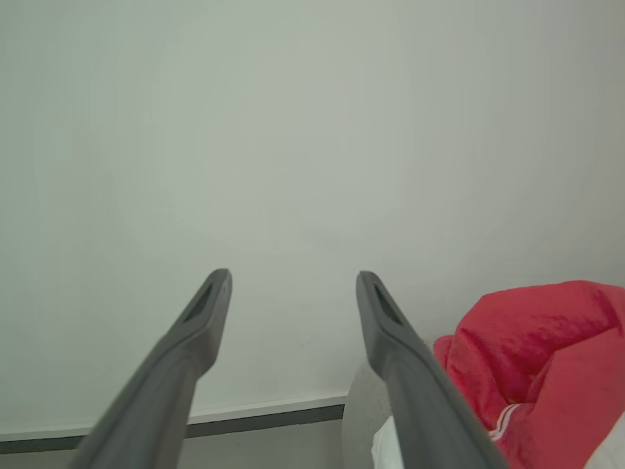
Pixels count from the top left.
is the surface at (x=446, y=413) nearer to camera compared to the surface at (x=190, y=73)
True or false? true
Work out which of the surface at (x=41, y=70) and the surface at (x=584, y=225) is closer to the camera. the surface at (x=41, y=70)
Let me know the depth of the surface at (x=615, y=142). 615 mm
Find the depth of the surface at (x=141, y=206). 575 mm
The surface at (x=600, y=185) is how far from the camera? 633 mm
